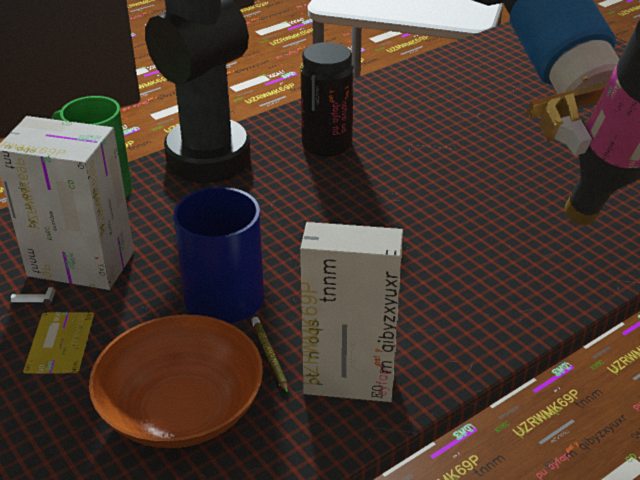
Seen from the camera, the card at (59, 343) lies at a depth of 93 centimetres.
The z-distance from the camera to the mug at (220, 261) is 90 centimetres.
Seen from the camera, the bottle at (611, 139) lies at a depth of 71 centimetres.
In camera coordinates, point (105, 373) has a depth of 85 centimetres.
